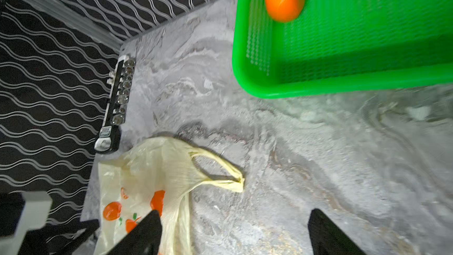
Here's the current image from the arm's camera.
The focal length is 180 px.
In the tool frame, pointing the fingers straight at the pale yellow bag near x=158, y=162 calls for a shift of 0.180 metres left and 0.169 metres down.
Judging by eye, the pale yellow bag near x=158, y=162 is 0.398 metres from the camera.
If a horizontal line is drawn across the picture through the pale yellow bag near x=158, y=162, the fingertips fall below it.
